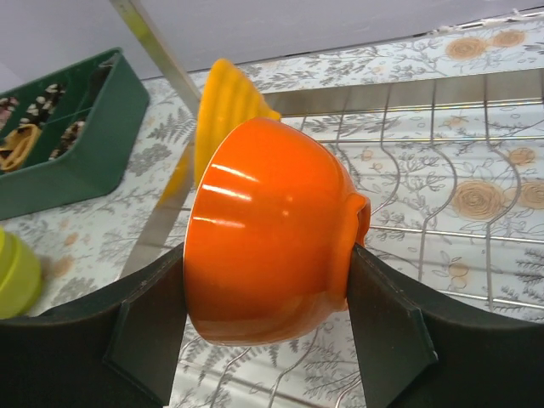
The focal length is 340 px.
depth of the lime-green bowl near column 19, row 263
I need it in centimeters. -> The lime-green bowl near column 19, row 263 has a depth from the camera of 35.2 centimeters.
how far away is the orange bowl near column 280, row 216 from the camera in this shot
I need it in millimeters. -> The orange bowl near column 280, row 216 appears at a camera distance of 126 millimeters.
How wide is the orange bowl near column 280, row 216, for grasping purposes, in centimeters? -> A grasp on the orange bowl near column 280, row 216 requires a jaw opening of about 6.4 centimeters.
